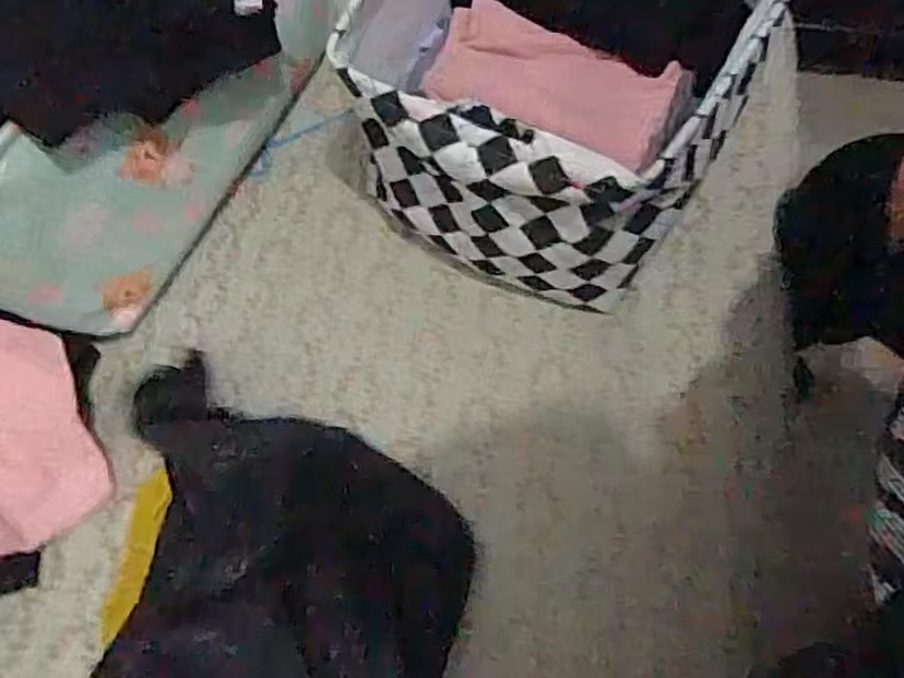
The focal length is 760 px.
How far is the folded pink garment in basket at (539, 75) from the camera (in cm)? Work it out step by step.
Endpoints: (444, 38), (677, 125)
True span ≈ 25.0 cm
Apparent span = √((677 − 444)² + (125 − 38)²) = 249 px
Distance = focal length × true span ÷ apparent span = 760 × 25.0 ÷ 249 = 76.3 cm
